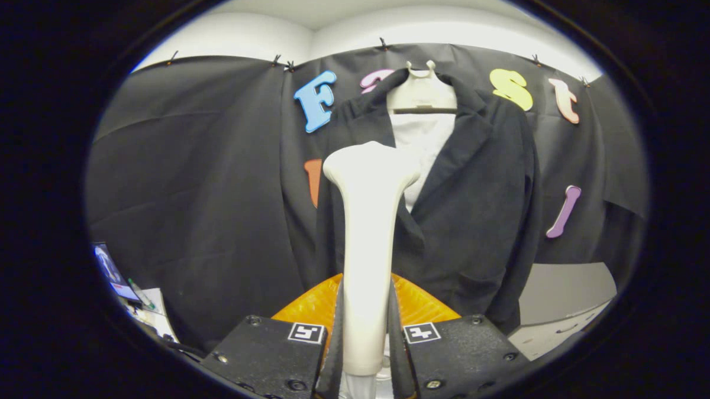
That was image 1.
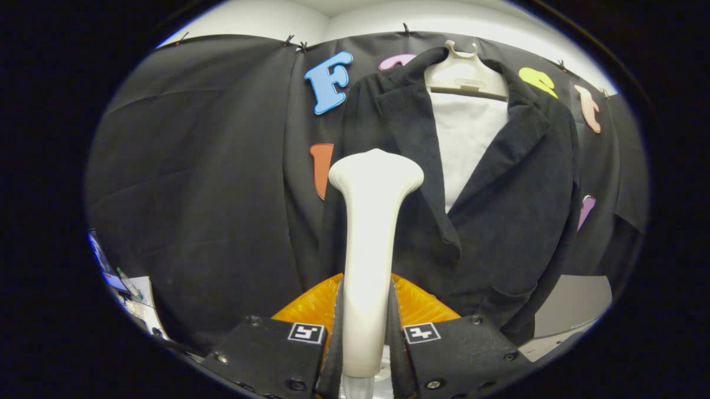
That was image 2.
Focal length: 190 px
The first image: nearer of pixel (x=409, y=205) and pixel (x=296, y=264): Pixel (x=409, y=205).
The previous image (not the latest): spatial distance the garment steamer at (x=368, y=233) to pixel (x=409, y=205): 198 mm.
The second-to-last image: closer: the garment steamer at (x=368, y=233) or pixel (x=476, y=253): The garment steamer at (x=368, y=233).
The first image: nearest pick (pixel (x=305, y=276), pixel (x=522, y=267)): Pixel (x=522, y=267).
